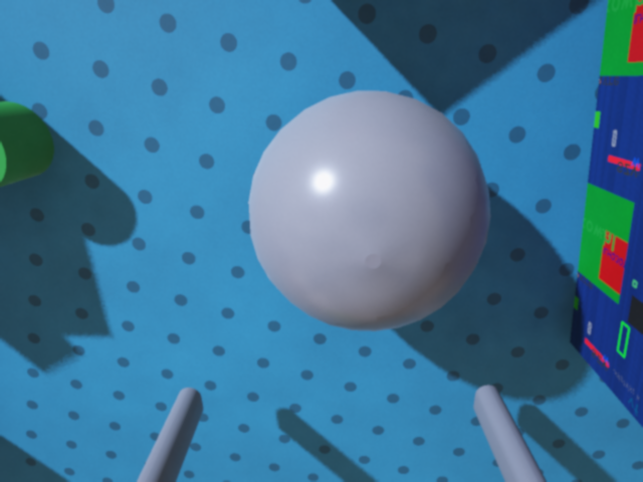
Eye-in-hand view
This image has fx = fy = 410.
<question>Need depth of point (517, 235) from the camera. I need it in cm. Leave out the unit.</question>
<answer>14.0</answer>
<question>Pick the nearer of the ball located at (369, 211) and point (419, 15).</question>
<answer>ball located at (369, 211)</answer>
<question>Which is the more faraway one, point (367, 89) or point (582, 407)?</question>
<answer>point (582, 407)</answer>
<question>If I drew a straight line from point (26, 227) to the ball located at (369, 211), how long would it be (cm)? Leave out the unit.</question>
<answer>13.7</answer>
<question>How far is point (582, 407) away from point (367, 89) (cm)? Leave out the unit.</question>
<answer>15.2</answer>
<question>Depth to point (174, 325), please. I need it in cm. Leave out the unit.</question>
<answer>16.1</answer>
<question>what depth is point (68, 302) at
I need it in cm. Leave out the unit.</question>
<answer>16.0</answer>
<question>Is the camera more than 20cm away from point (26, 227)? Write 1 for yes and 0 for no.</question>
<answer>0</answer>
